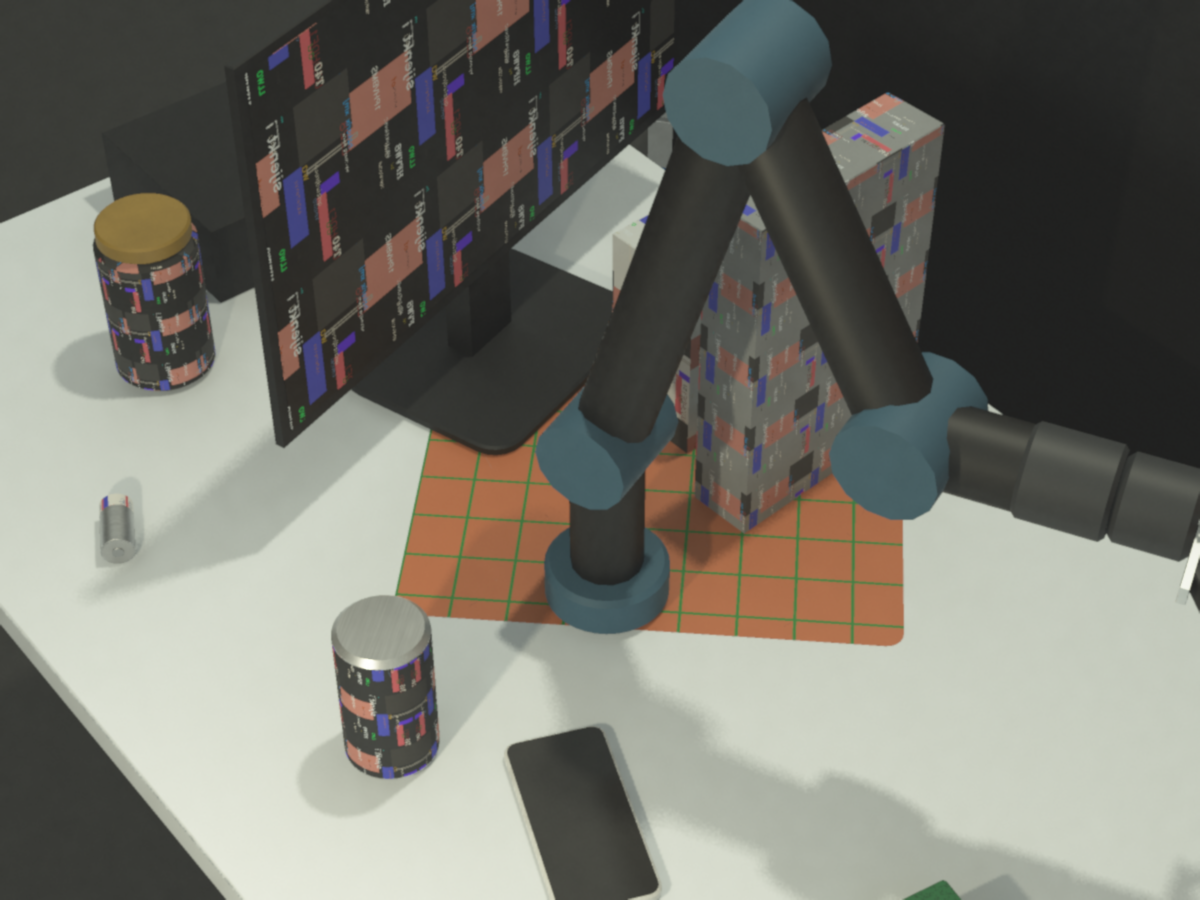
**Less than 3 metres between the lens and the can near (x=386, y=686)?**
yes

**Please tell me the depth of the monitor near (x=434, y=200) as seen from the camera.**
1.69 metres

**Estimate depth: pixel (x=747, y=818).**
1.53 metres

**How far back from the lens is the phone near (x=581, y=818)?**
1.52 metres

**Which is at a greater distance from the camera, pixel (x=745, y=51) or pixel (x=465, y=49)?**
pixel (x=465, y=49)

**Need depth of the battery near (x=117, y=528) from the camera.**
1.69 metres

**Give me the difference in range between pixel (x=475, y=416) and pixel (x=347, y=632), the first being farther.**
0.32 metres

